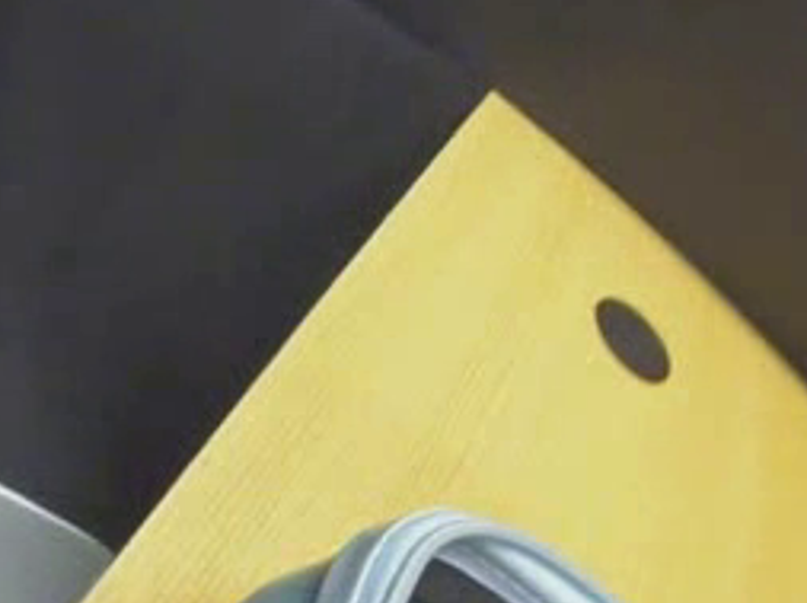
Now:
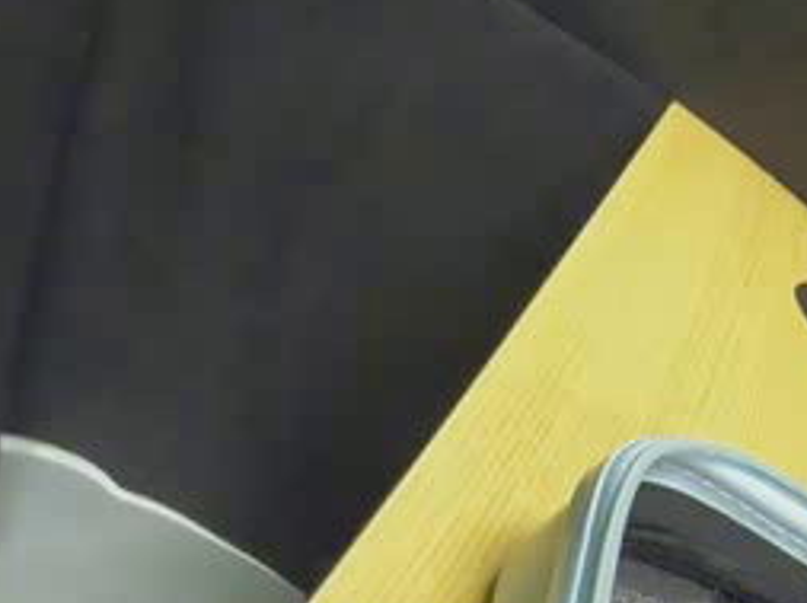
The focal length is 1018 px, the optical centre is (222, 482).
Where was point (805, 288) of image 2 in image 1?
[607, 304]
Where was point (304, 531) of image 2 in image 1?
[115, 500]
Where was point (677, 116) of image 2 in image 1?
[492, 106]
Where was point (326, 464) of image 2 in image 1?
[134, 433]
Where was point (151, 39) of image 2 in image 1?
out of view
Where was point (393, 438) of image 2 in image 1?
[197, 414]
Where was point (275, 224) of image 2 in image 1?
[73, 205]
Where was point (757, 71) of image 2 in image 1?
[583, 61]
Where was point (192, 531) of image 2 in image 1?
[7, 498]
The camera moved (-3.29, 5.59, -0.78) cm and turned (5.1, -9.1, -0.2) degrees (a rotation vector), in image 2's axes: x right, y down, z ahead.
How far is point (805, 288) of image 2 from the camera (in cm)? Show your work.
In image 1: (607, 304)
Lens distortion: too large to triangulate
Depth by eye: about 49.2 cm
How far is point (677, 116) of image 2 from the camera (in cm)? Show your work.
In image 1: (492, 106)
Lens distortion: too large to triangulate
Depth by eye: about 55.8 cm
